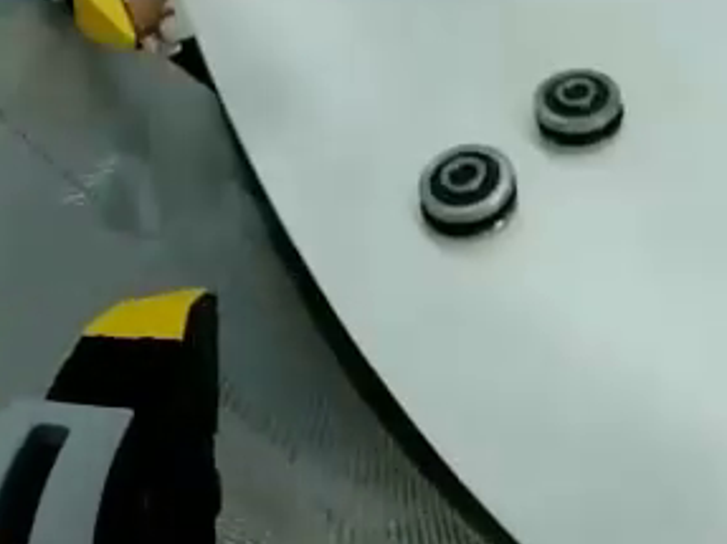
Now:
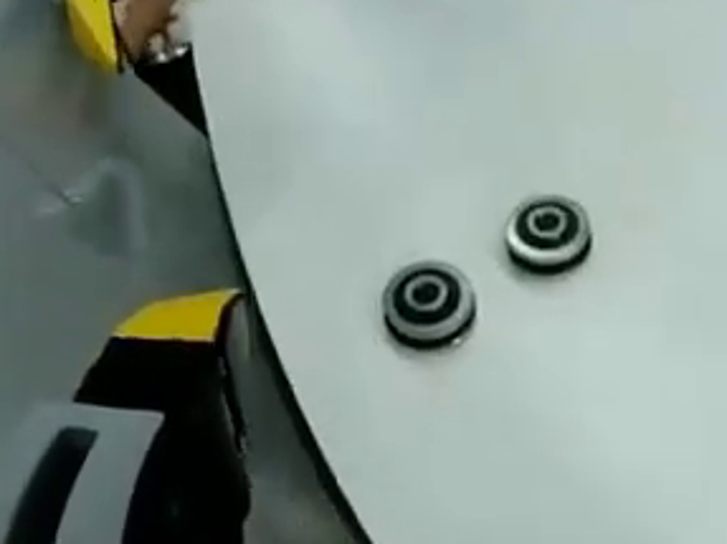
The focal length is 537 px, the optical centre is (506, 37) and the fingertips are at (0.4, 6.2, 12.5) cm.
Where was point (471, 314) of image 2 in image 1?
[512, 191]
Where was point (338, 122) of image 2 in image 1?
[345, 51]
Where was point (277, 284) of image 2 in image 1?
[301, 206]
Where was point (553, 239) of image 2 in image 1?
[584, 107]
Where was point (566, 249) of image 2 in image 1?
[597, 116]
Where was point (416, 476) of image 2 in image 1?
[476, 373]
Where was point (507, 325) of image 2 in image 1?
[547, 202]
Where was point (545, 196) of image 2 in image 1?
[571, 70]
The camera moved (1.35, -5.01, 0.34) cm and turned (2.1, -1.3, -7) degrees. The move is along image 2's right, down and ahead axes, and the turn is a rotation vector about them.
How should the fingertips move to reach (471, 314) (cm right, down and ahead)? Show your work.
Match in image 1: (512, 191)
Lens distortion: too large to triangulate
Depth ≈ 21.9 cm
Right of the camera ≈ -1.6 cm
Down from the camera ≈ 12.5 cm
From the fingertips = (right, down, depth) - fingertips = (-1.6, 12.5, 21.9) - (0.4, 6.2, 12.5) = (-2.0, 6.3, 9.4) cm
Would closing now pinch that exact spot? no
